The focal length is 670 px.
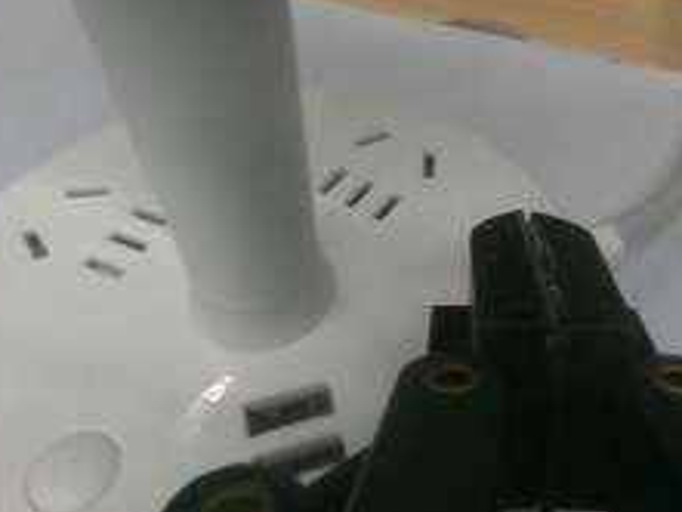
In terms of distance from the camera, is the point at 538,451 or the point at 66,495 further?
the point at 66,495

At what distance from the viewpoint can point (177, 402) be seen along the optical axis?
0.107 m

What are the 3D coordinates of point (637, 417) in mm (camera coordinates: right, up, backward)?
(29, -16, -61)

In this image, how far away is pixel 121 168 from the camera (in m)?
0.139

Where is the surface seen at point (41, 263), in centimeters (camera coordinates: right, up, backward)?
(-5.1, -0.1, -12.6)

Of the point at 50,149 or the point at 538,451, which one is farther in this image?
the point at 50,149

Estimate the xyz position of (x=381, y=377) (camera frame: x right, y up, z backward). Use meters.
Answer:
(0.007, -0.019, -0.106)

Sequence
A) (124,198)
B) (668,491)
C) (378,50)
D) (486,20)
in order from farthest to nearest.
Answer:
1. (486,20)
2. (378,50)
3. (124,198)
4. (668,491)

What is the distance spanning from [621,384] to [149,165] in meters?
0.062

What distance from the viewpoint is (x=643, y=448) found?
60mm

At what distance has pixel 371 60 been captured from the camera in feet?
0.686

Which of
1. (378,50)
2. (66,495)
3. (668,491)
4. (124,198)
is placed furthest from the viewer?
(378,50)

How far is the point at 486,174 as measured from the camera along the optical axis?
0.133 m

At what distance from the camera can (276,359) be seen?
11.0 cm

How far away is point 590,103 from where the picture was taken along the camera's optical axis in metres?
0.191

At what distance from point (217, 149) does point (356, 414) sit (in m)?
0.045

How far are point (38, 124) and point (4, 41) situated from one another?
4.3cm

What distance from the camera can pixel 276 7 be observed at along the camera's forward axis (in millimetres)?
74

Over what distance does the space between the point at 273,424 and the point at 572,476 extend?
48 mm

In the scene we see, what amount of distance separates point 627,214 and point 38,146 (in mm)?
151

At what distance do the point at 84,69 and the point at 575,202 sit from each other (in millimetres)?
147

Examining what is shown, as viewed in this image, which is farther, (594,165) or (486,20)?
(486,20)

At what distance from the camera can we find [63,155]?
0.143 meters
